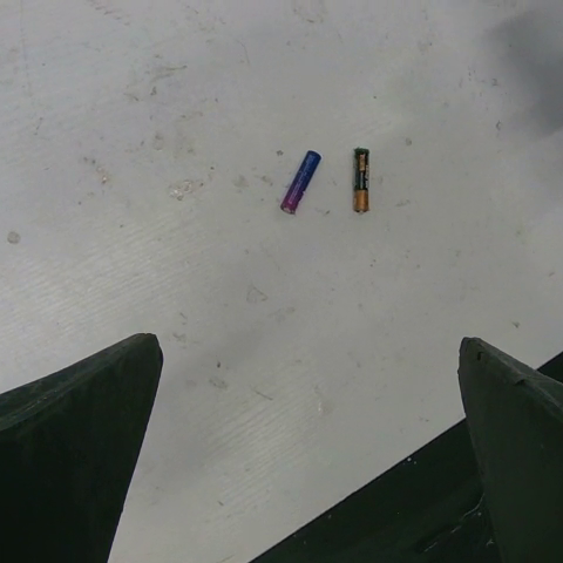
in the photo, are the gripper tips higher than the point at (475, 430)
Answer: Yes.
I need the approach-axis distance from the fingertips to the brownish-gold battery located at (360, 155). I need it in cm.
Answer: 20.4 cm.
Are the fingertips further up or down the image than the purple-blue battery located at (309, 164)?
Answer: Down.
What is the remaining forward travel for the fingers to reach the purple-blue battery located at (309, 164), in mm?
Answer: 189 mm.
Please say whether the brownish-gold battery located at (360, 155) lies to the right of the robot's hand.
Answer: Yes.
